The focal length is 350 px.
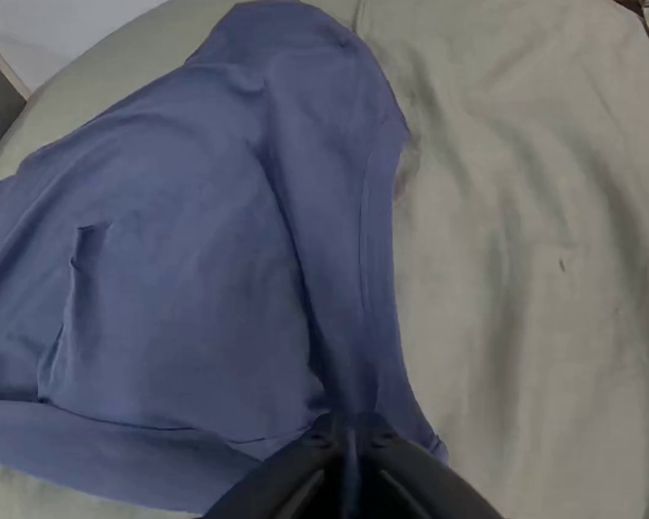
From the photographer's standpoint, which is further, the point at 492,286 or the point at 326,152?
the point at 326,152

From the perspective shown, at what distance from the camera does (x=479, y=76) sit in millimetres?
236

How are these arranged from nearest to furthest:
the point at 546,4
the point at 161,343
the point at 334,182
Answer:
1. the point at 161,343
2. the point at 334,182
3. the point at 546,4

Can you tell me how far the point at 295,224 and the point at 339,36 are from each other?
0.20 meters

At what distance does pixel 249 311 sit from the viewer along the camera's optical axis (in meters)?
0.18

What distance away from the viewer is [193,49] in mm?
414

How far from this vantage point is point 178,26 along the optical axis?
1.712 ft

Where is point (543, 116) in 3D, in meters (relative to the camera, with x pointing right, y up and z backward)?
(0.155, 0.106, -0.201)

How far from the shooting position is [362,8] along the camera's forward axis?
0.35 m

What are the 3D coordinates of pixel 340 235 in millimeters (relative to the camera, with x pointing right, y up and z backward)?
(8, 13, -185)

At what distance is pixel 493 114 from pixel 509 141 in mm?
30

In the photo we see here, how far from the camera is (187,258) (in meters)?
0.20

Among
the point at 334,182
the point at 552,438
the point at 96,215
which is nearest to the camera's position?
the point at 552,438

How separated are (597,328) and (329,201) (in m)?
0.16

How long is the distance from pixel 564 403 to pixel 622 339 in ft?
0.15

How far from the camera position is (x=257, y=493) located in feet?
0.21

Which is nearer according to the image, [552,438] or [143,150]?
[552,438]

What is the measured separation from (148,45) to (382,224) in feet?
2.05

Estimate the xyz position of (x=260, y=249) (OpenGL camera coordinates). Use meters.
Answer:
(-0.037, 0.006, -0.195)

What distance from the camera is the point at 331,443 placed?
0.09 m

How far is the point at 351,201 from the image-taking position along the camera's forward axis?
0.639ft

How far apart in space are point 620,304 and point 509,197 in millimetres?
86

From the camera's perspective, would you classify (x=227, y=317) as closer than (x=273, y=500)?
No
